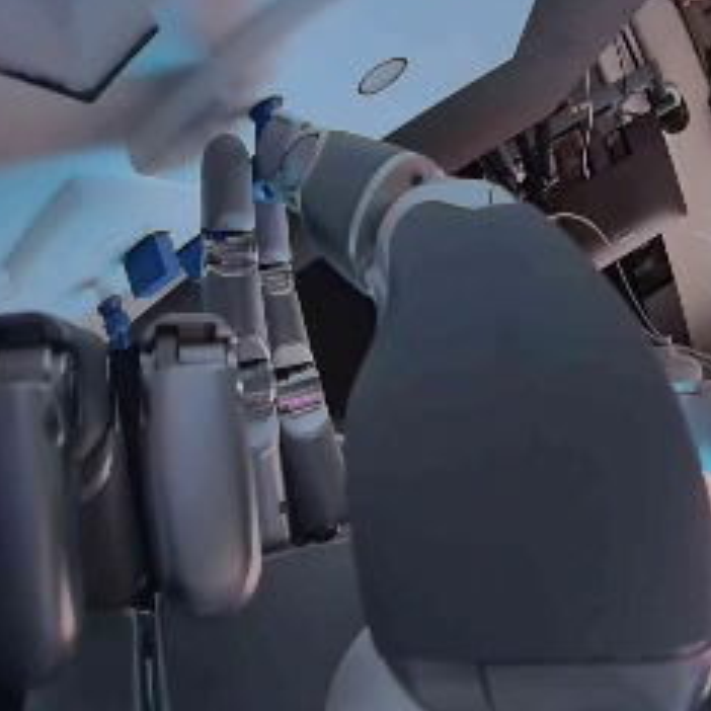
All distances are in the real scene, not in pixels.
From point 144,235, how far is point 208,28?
3.76 inches

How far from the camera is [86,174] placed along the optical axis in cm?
10.6

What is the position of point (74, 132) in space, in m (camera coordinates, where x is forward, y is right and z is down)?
(0.086, -0.075, -0.045)

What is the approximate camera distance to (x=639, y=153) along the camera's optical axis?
1.190 m

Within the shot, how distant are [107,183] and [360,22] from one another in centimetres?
9.0

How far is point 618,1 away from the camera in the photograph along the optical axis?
8.23 inches

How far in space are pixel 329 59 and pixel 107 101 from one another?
67 millimetres

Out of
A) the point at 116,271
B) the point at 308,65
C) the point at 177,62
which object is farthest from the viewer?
the point at 116,271

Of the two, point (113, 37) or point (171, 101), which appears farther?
point (171, 101)

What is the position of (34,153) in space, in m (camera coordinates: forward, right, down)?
(0.082, -0.085, -0.040)

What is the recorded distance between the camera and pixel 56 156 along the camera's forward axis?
0.089m

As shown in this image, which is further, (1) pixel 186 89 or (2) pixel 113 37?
(1) pixel 186 89

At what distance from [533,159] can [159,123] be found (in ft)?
2.404

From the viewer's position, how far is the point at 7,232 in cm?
10.3

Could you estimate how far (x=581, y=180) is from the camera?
128.1 centimetres

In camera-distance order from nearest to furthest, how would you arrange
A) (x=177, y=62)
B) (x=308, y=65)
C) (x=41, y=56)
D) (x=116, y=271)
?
(x=41, y=56)
(x=177, y=62)
(x=308, y=65)
(x=116, y=271)

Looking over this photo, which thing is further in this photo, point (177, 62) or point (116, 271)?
point (116, 271)

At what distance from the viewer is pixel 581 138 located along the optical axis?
4.055 feet

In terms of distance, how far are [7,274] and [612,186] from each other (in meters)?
1.612

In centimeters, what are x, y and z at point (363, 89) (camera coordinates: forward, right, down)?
(14.8, 0.3, -8.4)

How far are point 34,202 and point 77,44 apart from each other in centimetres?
7.8

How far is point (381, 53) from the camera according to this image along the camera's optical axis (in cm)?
12.8

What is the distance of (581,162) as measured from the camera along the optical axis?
1269 millimetres
